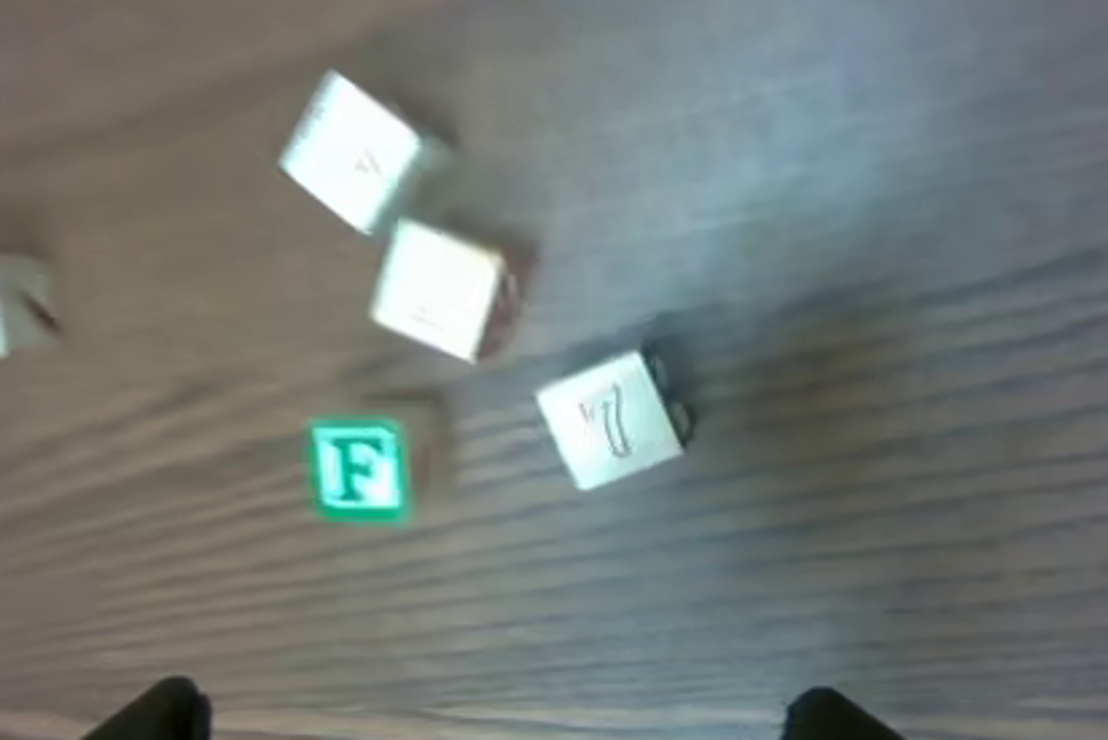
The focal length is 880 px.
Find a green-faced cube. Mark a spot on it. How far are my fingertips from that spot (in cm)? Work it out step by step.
Where the fingertips would meet: pixel (517, 731), depth ≈ 9.5 cm
Green-faced cube: pixel (356, 445), depth ≈ 24.9 cm
Forward = object depth - fingertip depth = 24.9 - 9.5 = 15.4 cm
Right of the fingertips ≈ -4.6 cm
Down from the fingertips ≈ -2.5 cm
Straight-line distance = √(forward² + right² + down²) = √(15.4² + (-4.6)² + (-2.5)²) = 16.3 cm
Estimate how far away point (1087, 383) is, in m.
0.219
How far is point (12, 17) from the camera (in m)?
0.296
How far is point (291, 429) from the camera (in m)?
0.290
